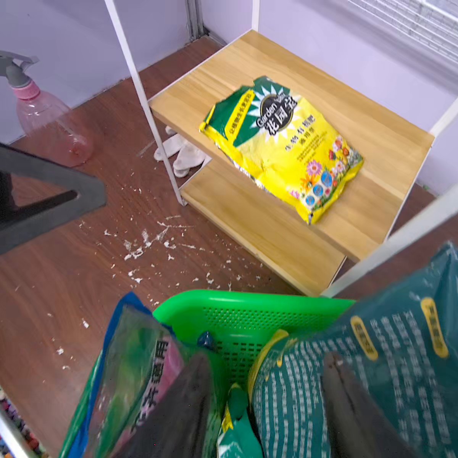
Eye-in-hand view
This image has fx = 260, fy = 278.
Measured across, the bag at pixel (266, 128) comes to 0.09 m.
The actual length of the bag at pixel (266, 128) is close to 0.13 m.
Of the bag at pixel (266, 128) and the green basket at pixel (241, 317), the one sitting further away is the green basket.
